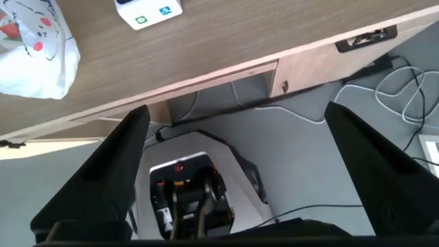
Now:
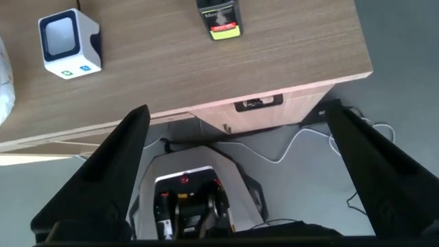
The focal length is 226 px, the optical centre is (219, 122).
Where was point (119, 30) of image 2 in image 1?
out of view
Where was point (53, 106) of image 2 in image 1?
[124, 64]
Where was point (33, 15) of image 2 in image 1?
out of view
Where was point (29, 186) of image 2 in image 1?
[54, 176]
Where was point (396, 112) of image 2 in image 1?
out of view
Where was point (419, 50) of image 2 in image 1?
out of view
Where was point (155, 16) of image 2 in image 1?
out of view
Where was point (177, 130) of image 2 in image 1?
[210, 99]
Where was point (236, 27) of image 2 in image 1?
out of view
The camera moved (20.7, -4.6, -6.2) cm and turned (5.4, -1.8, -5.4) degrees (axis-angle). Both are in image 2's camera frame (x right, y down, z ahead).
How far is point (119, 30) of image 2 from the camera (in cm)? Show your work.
Match in image 1: out of view, so can't triangulate
Depth by eye: about 48.2 cm
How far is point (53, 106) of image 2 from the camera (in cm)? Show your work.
Match in image 1: (124, 64)
Lens distortion: small
Without the rotation = (124, 64) rotated by (-5.4, 1.8, 5.4) degrees = (139, 79)
Shift in x = 139 - 53 = 86 px
Pixels from centre = 139 - 219 = -80 px
Depth = (focal length * move right - pixels from centre * move ahead) / shift = (226 * 20.7 - (-80) * (-6.2)) / 86 = (4678.2 - 496) / 86 = 4182.2 / 86 = 48.6 cm
